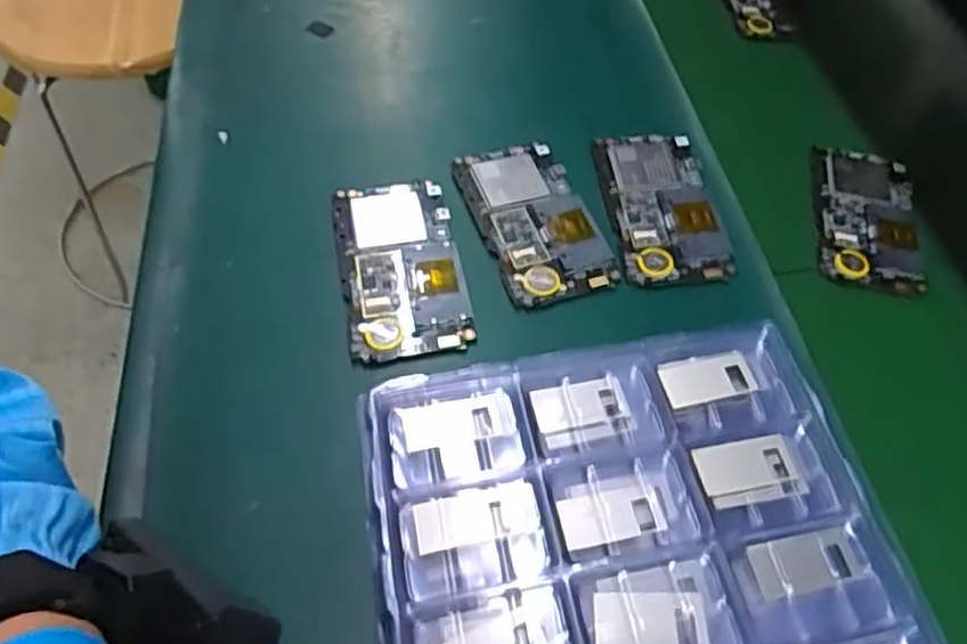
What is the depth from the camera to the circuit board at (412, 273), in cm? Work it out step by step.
Opposite edges: (392, 183), (416, 358)
Physical size parallel to the image plane ≈ 10.1 cm
Size in the image = √((416 - 392)² + (358 - 183)²) = 177 px
Focal length ≈ 800 px
Distance from the camera = focal length · physical size / size in the image = 800 · 10.1 / 177 = 45.6 cm
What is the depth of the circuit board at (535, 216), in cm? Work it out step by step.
Opposite edges: (502, 149), (573, 297)
Physical size parallel to the image plane ≈ 10.0 cm
Size in the image = √((573 - 502)² + (297 - 149)²) = 164 px
Distance from the camera = focal length · physical size / size in the image = 800 · 10.0 / 164 = 48.8 cm
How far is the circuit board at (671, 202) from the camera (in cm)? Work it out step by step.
Opposite edges: (642, 135), (684, 284)
Physical size parallel to the image plane ≈ 9.7 cm
Size in the image = √((684 - 642)² + (284 - 135)²) = 155 px
Distance from the camera = focal length · physical size / size in the image = 800 · 9.7 / 155 = 50.1 cm
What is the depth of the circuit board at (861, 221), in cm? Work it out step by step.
Opposite edges: (868, 153), (869, 288)
Physical size parallel to the image plane ≈ 8.9 cm
Size in the image = √((869 - 868)² + (288 - 153)²) = 135 px
Distance from the camera = focal length · physical size / size in the image = 800 · 8.9 / 135 = 52.7 cm
